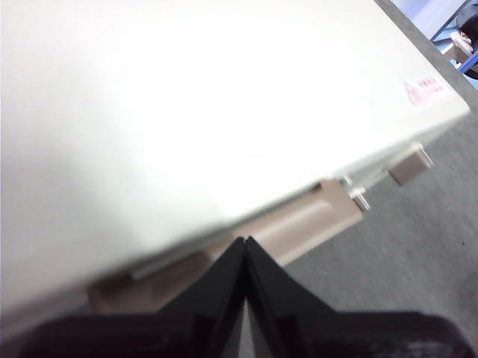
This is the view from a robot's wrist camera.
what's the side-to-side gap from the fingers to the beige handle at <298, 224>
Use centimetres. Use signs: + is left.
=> -2.6
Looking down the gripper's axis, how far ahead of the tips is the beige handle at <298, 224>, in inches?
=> 1.9
